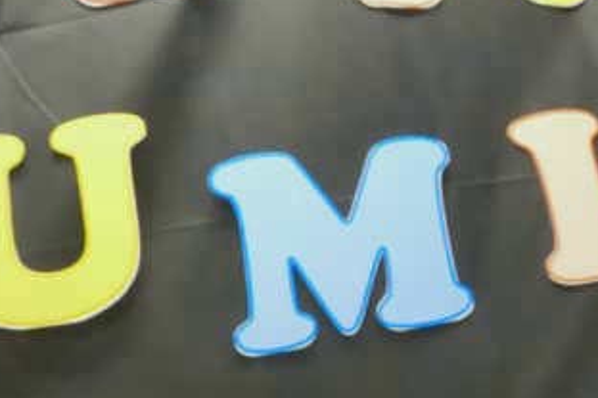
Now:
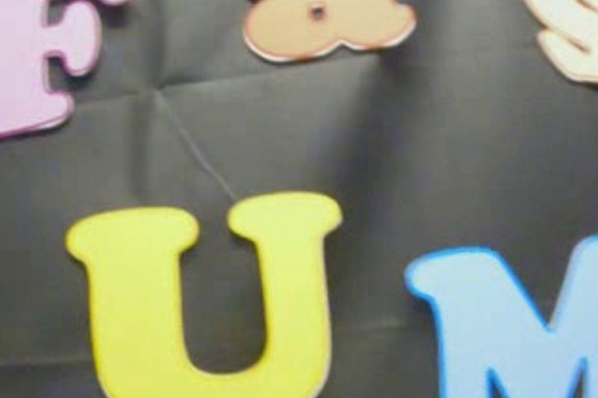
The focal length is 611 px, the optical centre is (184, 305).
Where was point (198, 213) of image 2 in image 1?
[25, 137]
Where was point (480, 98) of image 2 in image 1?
[282, 26]
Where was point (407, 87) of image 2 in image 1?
[214, 20]
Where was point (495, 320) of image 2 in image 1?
[293, 215]
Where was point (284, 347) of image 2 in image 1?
[99, 245]
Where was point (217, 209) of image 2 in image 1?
[41, 132]
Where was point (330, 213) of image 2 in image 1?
[137, 129]
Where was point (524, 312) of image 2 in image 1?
[320, 207]
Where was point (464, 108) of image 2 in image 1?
[267, 35]
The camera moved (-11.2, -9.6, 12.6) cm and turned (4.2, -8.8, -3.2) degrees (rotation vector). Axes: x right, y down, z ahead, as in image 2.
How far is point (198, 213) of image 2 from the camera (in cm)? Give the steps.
Match in image 1: (25, 137)
Lens distortion: too large to triangulate
Depth ≈ 84.2 cm
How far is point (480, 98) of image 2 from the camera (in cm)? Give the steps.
Match in image 1: (282, 26)
Lens distortion: too large to triangulate
Depth ≈ 78.3 cm
